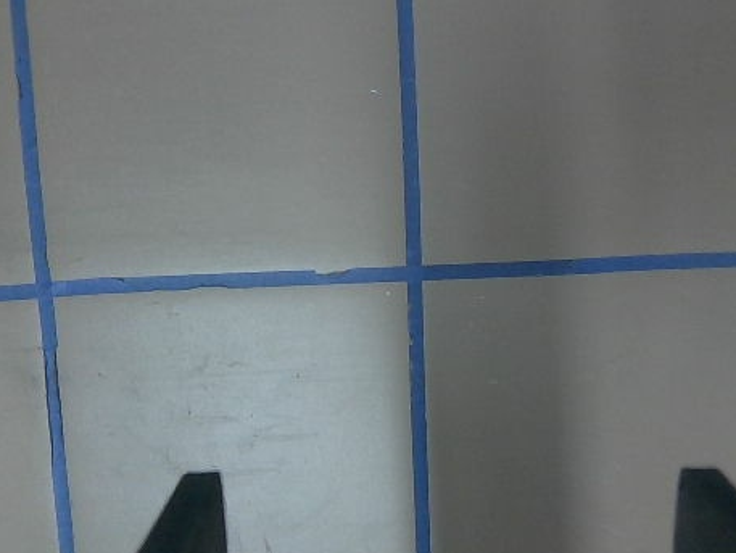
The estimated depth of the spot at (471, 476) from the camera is 49 cm.
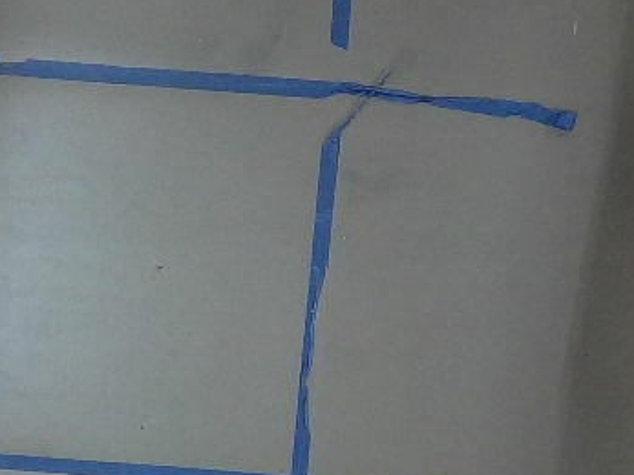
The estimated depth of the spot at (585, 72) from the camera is 48 cm.
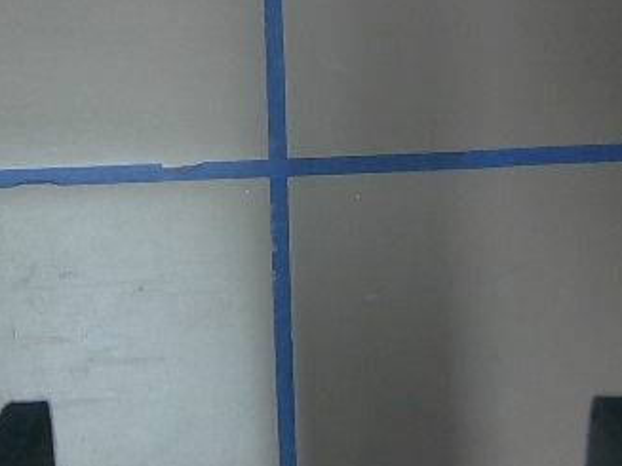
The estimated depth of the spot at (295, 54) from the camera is 48 cm.
